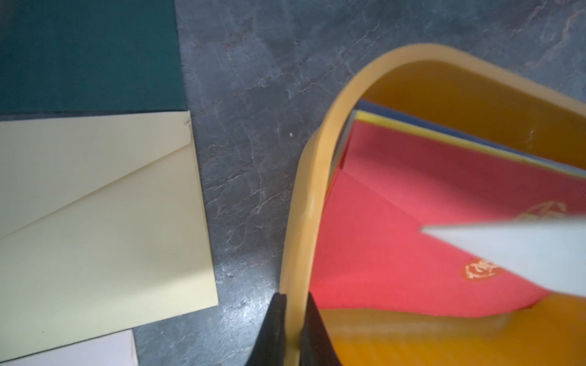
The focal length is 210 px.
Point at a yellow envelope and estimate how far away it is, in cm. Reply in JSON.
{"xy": [106, 266], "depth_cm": 11.0}
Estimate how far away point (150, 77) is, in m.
0.109
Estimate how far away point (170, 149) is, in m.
0.113
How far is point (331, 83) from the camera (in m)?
0.135
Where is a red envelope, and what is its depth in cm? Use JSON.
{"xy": [379, 252], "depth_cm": 11.7}
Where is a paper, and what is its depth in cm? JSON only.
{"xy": [110, 349], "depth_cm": 11.4}
